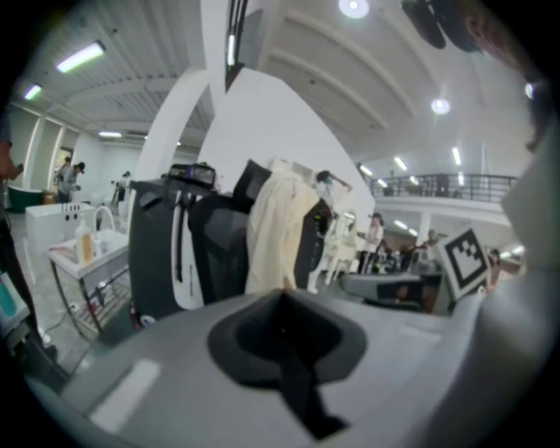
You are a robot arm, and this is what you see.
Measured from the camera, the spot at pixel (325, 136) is 2.3 metres away.
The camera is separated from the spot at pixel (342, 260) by 2.4 metres.
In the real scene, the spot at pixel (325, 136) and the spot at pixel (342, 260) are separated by 2.5 metres, point to point.
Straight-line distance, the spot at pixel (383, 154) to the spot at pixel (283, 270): 6.8 metres.
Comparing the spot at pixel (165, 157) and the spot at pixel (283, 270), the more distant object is the spot at pixel (165, 157).
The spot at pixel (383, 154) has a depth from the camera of 4.4 metres.
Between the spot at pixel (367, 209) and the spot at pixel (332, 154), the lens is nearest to the spot at pixel (332, 154).
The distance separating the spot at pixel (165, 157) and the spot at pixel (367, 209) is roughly 3.8 metres.
